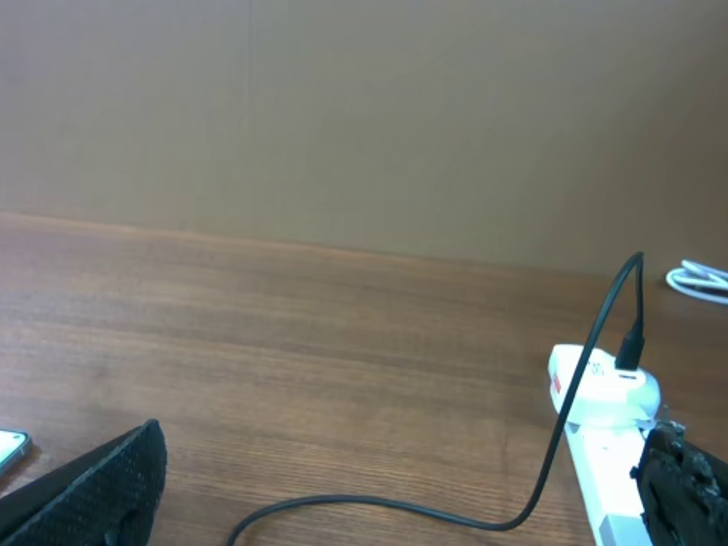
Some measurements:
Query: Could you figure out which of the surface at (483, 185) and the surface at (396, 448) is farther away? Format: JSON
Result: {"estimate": "surface at (483, 185)"}
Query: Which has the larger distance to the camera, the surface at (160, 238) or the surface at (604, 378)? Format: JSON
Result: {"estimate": "surface at (160, 238)"}
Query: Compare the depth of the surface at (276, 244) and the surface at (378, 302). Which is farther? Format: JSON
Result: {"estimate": "surface at (276, 244)"}
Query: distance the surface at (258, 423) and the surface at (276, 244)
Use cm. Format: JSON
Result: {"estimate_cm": 32.3}
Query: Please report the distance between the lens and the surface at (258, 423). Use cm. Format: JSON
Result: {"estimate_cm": 35.8}
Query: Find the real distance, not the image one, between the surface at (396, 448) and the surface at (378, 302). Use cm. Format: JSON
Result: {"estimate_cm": 20.5}
